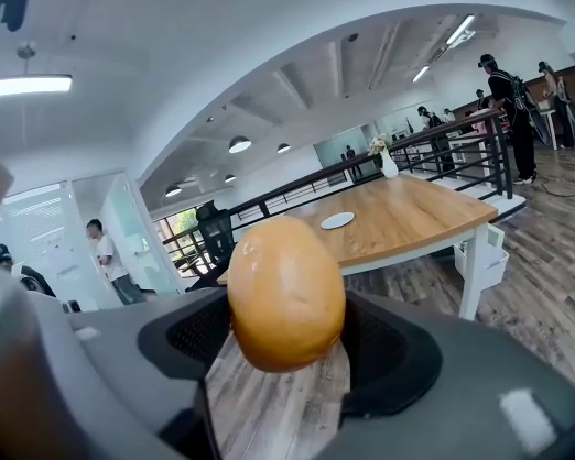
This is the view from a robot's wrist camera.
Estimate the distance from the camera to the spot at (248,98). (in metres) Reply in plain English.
3.65 m from the camera.
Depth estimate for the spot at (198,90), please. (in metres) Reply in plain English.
Estimated at 1.37 m.
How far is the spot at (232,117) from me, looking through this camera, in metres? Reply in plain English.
4.20 m or so.
